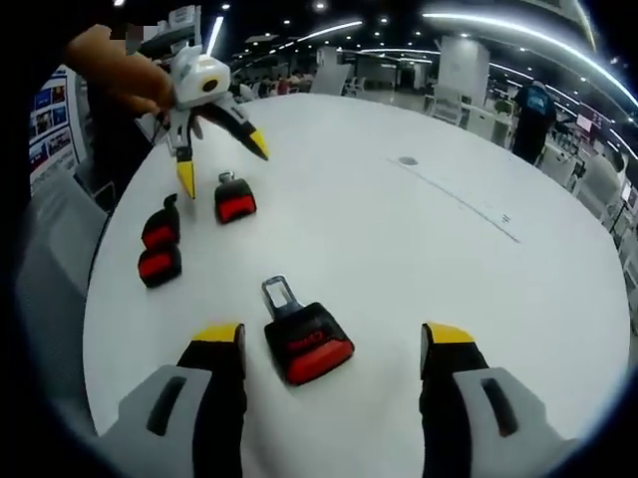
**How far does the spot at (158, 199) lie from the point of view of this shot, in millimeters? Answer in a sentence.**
The spot at (158, 199) appears at a camera distance of 325 millimeters.

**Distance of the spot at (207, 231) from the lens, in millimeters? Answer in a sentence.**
Seen from the camera, the spot at (207, 231) lies at a depth of 244 millimeters.

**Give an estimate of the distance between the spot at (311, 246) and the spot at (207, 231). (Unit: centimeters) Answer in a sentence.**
distance from the spot at (311, 246) to the spot at (207, 231) is roughly 14 centimeters

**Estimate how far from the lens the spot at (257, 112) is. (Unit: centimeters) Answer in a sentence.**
The spot at (257, 112) is at a depth of 94 centimeters.

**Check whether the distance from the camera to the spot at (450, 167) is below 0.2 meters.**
No

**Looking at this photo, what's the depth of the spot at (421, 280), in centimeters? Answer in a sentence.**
The spot at (421, 280) sits 18 centimeters from the camera.

